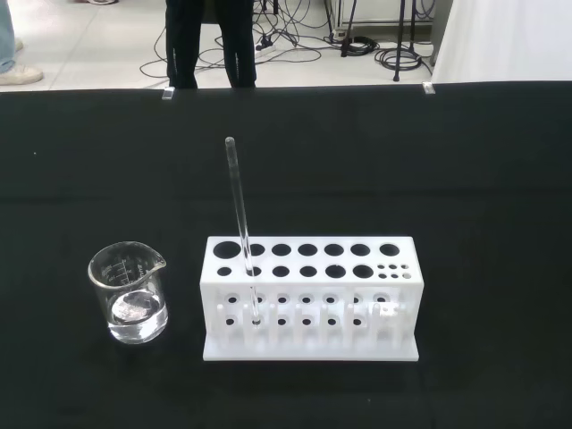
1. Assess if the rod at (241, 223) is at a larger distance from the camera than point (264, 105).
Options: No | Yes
No
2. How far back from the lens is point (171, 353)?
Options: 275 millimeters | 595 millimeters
595 millimeters
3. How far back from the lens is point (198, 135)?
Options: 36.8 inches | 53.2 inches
36.8 inches
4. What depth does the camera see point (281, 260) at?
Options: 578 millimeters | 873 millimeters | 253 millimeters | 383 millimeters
578 millimeters
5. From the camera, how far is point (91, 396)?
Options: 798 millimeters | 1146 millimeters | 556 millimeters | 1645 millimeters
556 millimeters
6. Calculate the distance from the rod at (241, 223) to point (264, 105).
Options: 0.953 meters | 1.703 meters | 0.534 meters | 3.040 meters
0.534 meters
